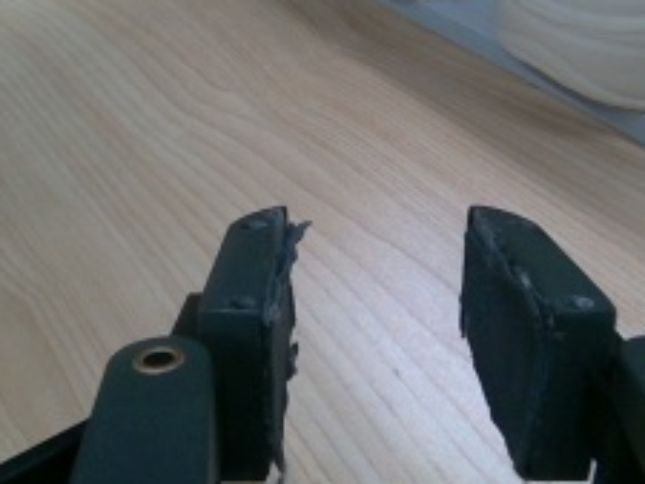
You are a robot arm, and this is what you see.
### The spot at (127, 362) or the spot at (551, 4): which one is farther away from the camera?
The spot at (551, 4)

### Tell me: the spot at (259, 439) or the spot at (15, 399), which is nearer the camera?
The spot at (259, 439)

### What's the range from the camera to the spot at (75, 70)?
Approximately 31.5 cm

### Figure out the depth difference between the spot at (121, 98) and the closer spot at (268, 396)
Approximately 21.7 cm

